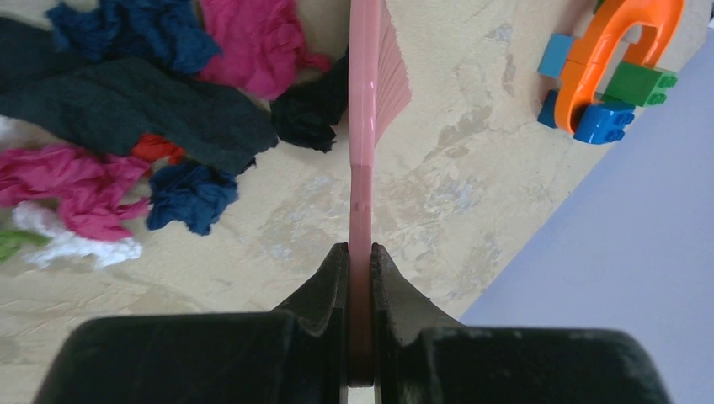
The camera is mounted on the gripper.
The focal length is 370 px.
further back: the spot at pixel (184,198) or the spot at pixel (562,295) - The spot at pixel (562,295)
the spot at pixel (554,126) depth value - 34.6 cm
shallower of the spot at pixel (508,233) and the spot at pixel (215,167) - The spot at pixel (215,167)
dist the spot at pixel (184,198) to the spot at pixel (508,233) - 40.0 cm
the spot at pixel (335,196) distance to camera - 26.7 cm
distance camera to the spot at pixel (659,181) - 46.7 cm
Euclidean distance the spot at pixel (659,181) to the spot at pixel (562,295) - 19.2 cm
